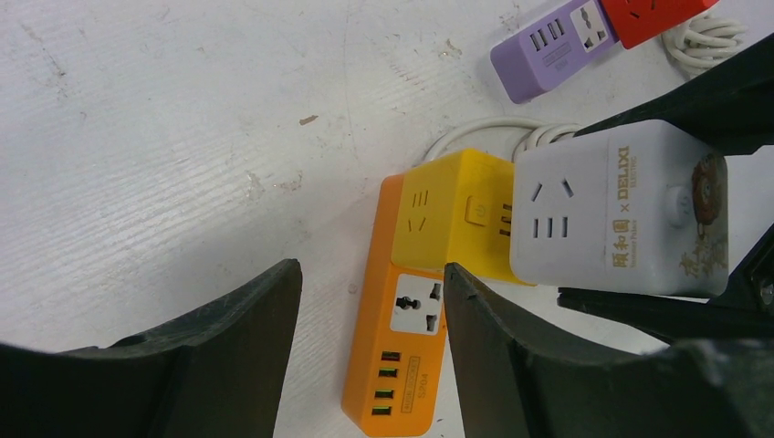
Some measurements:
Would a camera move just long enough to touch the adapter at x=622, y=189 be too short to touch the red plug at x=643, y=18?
yes
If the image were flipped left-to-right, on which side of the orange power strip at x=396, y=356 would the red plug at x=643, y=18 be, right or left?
left
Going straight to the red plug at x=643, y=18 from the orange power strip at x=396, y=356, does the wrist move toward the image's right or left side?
right
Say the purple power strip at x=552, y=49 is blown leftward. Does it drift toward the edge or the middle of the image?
the middle
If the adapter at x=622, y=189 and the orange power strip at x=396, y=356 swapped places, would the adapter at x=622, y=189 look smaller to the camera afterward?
yes
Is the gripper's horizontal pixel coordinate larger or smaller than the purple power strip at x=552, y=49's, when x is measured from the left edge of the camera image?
smaller
